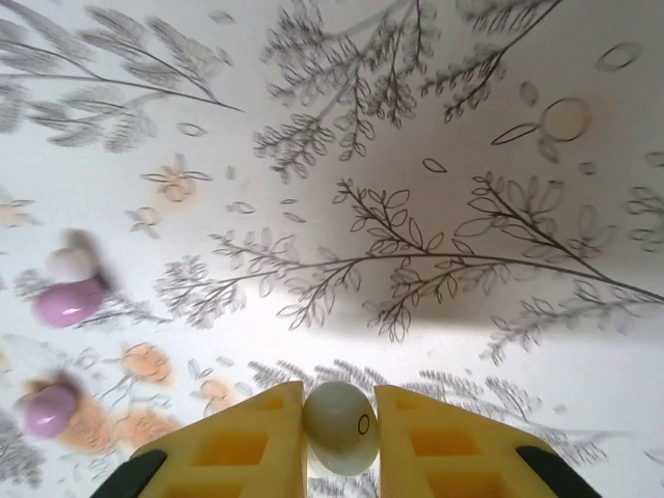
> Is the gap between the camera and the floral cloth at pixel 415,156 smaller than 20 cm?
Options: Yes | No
Yes
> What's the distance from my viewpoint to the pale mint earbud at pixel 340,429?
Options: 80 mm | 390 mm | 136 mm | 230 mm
80 mm
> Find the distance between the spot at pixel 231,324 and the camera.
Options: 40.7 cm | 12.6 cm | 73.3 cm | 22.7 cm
12.6 cm
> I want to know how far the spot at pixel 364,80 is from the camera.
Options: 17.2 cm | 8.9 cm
8.9 cm
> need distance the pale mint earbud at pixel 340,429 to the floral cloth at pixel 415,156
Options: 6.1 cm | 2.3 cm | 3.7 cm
6.1 cm
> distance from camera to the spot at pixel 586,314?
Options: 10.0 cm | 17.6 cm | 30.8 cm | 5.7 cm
10.0 cm
